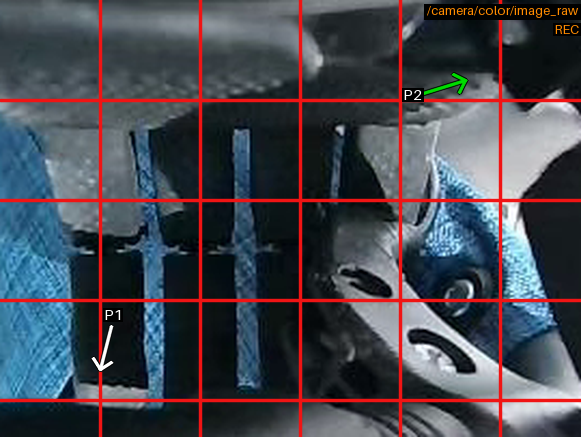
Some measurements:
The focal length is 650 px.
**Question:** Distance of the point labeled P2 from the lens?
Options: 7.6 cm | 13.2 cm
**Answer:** 7.6 cm

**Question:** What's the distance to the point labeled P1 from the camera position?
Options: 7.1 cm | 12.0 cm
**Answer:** 12.0 cm

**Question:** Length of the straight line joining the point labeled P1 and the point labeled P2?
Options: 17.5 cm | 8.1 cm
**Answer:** 8.1 cm

